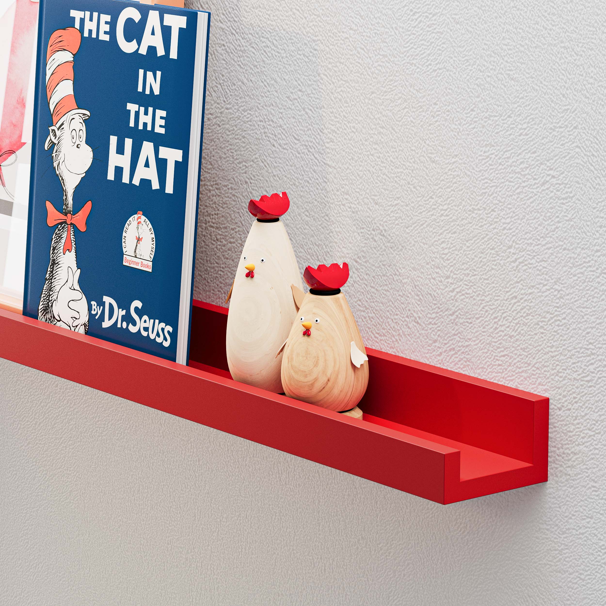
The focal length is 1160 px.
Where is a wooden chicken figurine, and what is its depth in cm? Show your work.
Location: (262, 297)
Edges: (252, 384), (274, 193)
Apparent size = sqrt((274 - 252)^2 + (384 - 193)^2) = 192 px
True size: about 12.5 cm
Distance = focal length * true size / apparent size = 1160 * 12.5 / 192 = 75.5 cm
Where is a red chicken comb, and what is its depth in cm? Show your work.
Location: (326, 276)
Edges: (303, 279), (348, 274)
Apparent size = sqrt((348 - 303)^2 + (279 - 274)^2) = 45 px
True size: about 2.9 cm
Distance = focal length * true size / apparent size = 1160 * 2.9 / 45 = 74.8 cm
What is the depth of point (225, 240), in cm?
87.7
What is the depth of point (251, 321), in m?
0.758
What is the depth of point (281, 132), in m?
0.833
